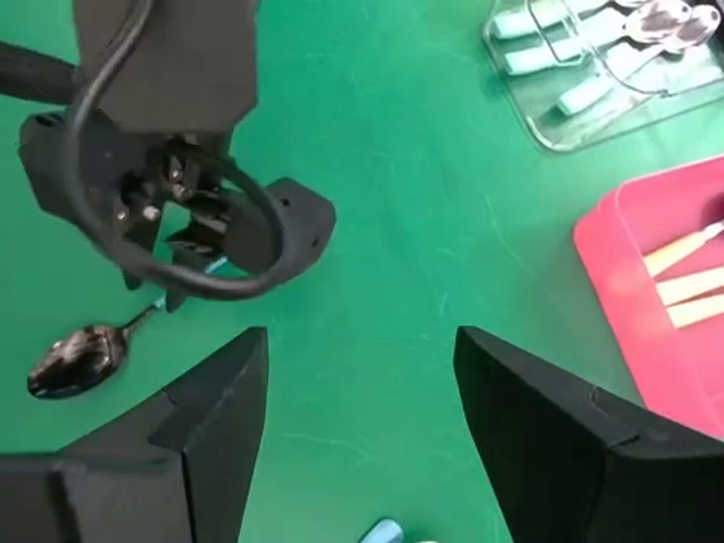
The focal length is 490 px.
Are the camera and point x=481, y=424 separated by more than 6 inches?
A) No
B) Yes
A)
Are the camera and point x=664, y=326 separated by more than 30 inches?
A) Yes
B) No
B)
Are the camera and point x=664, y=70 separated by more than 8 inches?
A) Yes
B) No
A)
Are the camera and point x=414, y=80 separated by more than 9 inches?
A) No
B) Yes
B)
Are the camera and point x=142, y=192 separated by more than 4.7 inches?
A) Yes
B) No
A)
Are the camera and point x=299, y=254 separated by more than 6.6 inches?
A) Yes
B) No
A)
